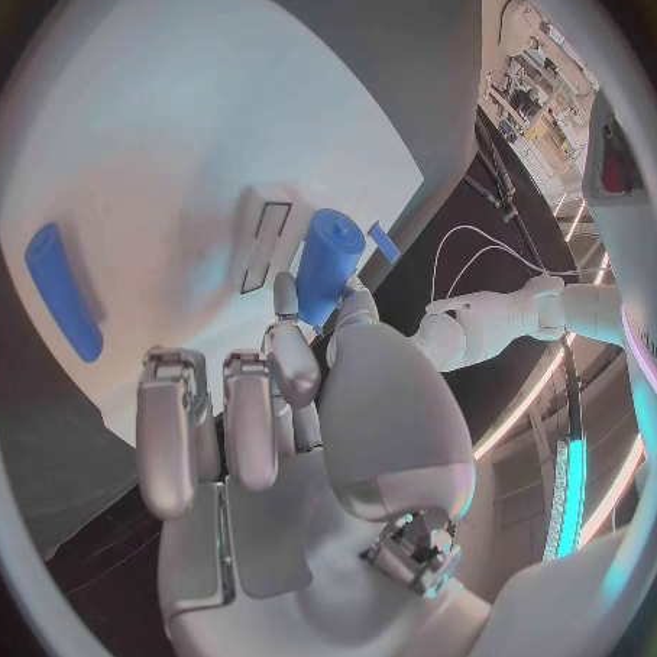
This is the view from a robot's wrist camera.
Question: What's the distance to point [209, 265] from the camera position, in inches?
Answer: It's about 3.8 inches away.

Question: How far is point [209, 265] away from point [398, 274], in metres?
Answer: They're about 0.689 metres apart.

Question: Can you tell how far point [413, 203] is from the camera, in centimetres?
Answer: Maybe 29.5 centimetres.

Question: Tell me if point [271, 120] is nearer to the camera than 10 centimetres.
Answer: Yes.

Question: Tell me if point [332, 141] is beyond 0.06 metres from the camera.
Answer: Yes.

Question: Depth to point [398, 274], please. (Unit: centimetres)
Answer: About 68.8 centimetres.

